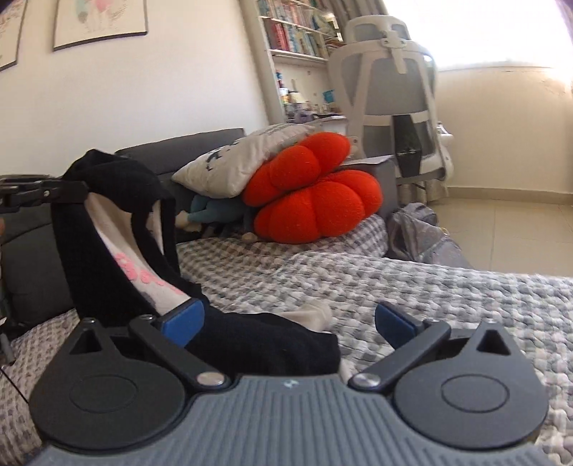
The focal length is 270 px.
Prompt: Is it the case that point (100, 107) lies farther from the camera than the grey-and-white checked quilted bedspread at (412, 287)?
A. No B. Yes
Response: B

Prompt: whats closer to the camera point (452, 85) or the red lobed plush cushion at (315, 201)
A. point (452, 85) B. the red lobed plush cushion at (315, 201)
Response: B

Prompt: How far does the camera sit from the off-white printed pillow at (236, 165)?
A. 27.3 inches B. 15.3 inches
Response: A

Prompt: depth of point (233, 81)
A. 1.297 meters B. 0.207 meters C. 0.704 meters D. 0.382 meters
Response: A

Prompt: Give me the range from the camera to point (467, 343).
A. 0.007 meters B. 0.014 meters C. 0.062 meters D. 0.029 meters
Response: C

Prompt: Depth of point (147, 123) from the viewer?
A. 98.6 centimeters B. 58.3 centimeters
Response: A

